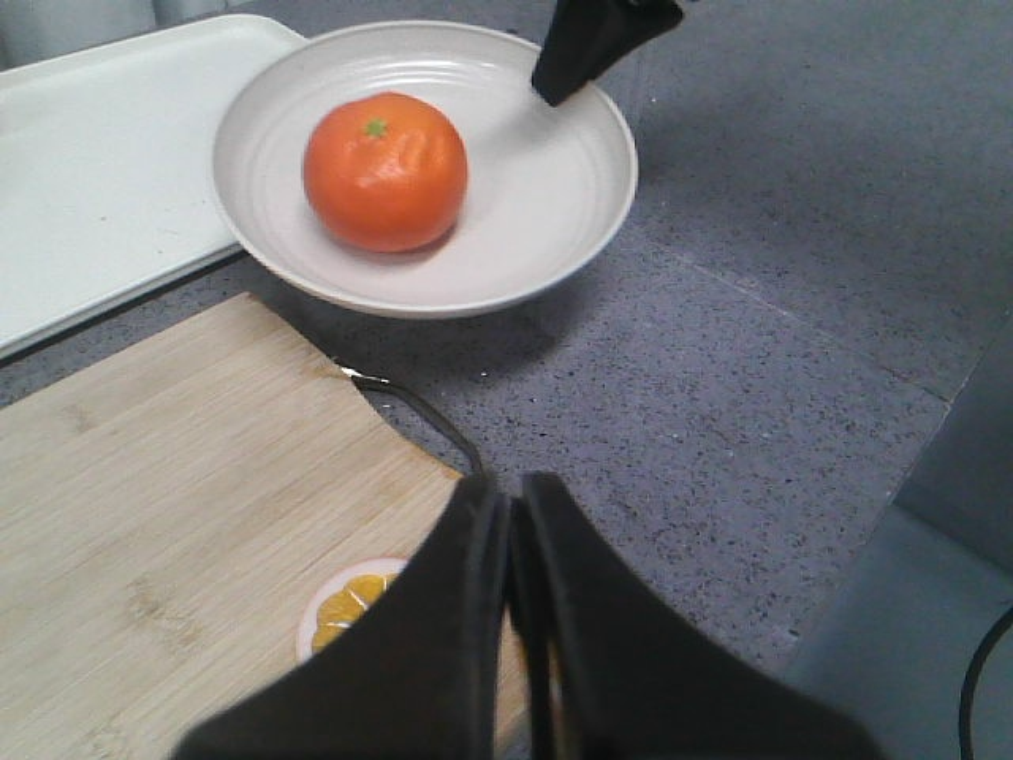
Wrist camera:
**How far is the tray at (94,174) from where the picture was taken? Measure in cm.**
47.3 centimetres

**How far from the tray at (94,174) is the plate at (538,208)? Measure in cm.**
28.2 centimetres

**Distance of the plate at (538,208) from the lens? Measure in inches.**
15.2 inches

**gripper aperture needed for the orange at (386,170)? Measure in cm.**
7.2 centimetres

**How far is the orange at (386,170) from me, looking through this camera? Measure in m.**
0.329 metres

